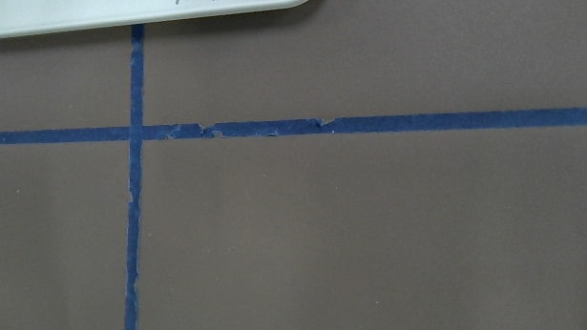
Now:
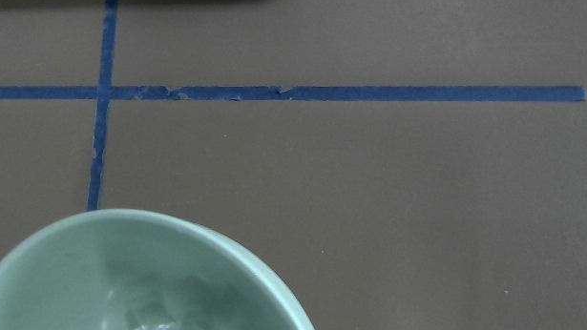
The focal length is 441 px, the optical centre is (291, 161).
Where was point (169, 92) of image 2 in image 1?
[202, 129]
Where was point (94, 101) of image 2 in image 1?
[127, 142]
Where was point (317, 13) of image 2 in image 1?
[358, 34]
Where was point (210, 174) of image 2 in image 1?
[250, 217]
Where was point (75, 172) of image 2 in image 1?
[113, 217]
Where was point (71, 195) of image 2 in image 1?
[110, 241]
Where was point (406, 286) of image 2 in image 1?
out of view
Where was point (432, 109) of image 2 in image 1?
[498, 137]
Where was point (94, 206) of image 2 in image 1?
[134, 253]
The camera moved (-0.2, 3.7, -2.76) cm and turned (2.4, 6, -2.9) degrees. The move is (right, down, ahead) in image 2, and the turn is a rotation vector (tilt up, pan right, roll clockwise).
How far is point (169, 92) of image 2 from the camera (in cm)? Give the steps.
Match in image 1: (202, 129)
Lens distortion: small
With the camera's turn undone = (202, 129) rotated by (-2.4, -6, 2.9) degrees = (154, 141)
Shift in y = 141 - 92 = 49 px
Pixels from centre = 141 - 161 = -20 px
Depth = (focal length · move down - pixels from centre · move ahead) / shift = (441 · 3.7 - (-20) · (-2.76)) / 49 = (1631.7 - 55.2) / 49 = 1576.5 / 49 = 32.2 cm
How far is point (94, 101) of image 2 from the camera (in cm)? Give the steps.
Match in image 1: (127, 142)
Lens distortion: small
With the camera's turn undone = (127, 142) rotated by (-2.4, -6, 2.9) degrees = (73, 150)
Shift in y = 150 - 101 = 49 px
Pixels from centre = 150 - 161 = -11 px
Depth = (focal length · move down - pixels from centre · move ahead) / shift = (441 · 3.7 - (-11) · (-2.76)) / 49 = (1631.7 - 30.36) / 49 = 1601.34 / 49 = 32.7 cm
